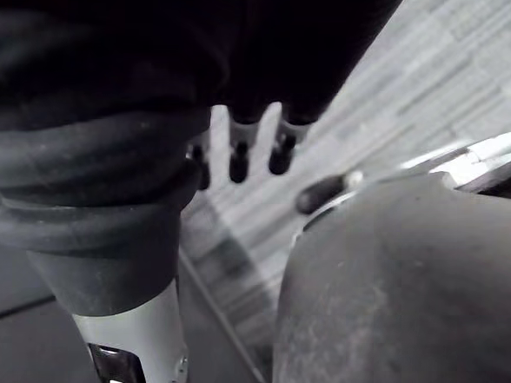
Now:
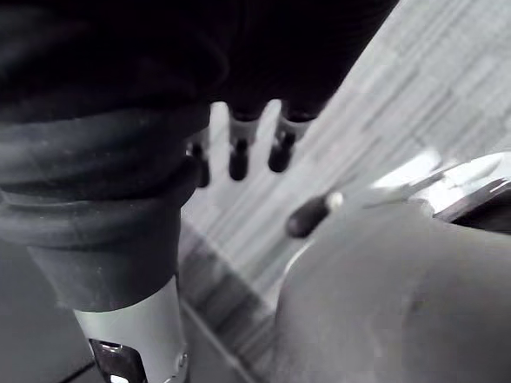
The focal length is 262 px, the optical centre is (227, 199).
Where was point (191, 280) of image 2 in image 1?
[191, 239]
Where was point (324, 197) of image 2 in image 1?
[343, 176]
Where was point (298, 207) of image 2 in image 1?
[313, 183]
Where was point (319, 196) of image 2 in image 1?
[337, 175]
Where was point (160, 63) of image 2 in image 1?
on the gripper
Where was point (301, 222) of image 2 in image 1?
[312, 199]
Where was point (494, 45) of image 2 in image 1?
out of view
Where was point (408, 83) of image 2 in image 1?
[455, 72]
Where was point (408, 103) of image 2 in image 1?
[450, 94]
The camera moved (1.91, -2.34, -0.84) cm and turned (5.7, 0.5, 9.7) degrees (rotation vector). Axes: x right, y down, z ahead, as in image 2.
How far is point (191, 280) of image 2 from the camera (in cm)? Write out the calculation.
In image 1: (191, 239)
Lens distortion: small
With the camera's turn undone = (191, 239) rotated by (-5.7, -0.5, -9.7) degrees = (198, 272)
Shift in y = 272 - 280 = -8 px, too small to triangulate
Depth by eye ~ 68.9 cm
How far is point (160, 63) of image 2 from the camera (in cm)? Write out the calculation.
In image 1: it moves with the camera, so can't triangulate
Depth by eye ~ 4.7 cm
